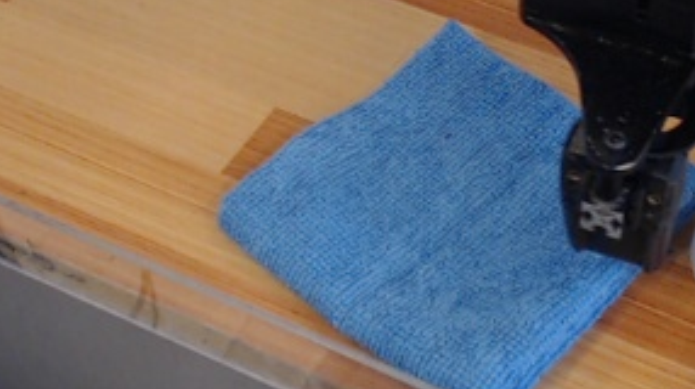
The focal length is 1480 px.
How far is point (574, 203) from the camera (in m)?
0.369
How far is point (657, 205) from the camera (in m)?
0.359
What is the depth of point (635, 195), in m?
0.359
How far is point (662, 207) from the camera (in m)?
0.359
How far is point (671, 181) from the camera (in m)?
0.352
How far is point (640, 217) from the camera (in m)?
0.364
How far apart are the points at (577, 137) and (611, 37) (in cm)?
2.6
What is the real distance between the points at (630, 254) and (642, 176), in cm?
4.5
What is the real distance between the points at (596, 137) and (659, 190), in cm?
2.5
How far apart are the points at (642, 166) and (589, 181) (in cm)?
1.6
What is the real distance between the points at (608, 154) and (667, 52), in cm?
3.6
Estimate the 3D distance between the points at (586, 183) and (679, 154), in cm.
2.4
